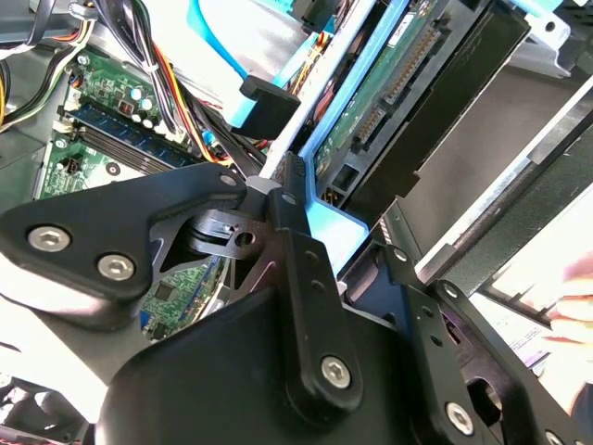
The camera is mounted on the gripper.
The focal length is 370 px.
### The spot at (29, 355) from the disk at (399, 88), distance? No need to be exact. Reply in plain English.
Approximately 12 cm.

### The spot at (196, 197) from the spot at (410, 174), distance? No need to be exact. Reply in plain English.
Approximately 8 cm.

### The spot at (195, 222) from the spot at (412, 273), distance? No need to be exact. Reply in plain English.
Approximately 7 cm.

### The spot at (548, 134) from the spot at (243, 235), distance? No need to be exact. Reply in plain English.
Approximately 12 cm.

### I want the one farther from the camera, the spot at (195, 222) or the disk at (399, 88). Reply in plain English.
The disk at (399, 88) is the farther one.

### Which object lies further away from the lens, the spot at (412, 273) or the spot at (29, 355)? Reply in plain English.
The spot at (412, 273) is further.

